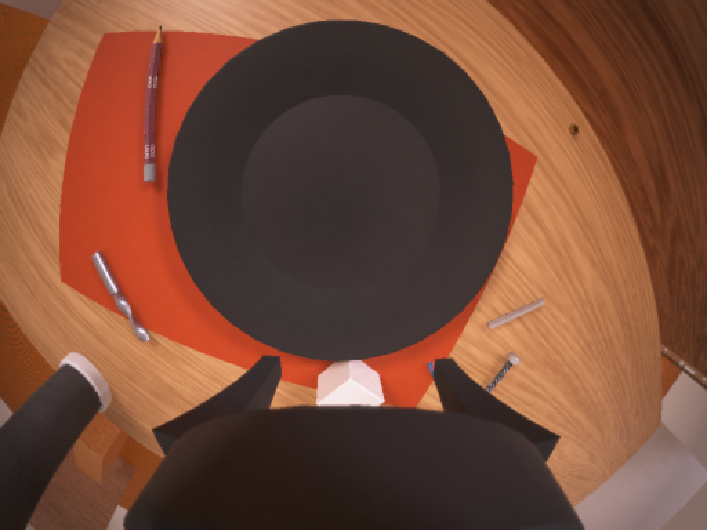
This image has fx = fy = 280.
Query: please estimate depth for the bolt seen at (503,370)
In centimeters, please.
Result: That's 24.9 centimeters.
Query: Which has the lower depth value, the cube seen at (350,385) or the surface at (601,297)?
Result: The closer one is the cube seen at (350,385).
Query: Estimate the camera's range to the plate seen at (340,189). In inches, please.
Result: I'd say 7.6 inches.
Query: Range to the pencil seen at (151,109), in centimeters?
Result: 15.7 centimeters.
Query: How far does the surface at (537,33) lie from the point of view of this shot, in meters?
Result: 0.334 meters from the camera.
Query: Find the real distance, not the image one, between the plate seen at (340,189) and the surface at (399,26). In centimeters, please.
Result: I get 14.0 centimeters.
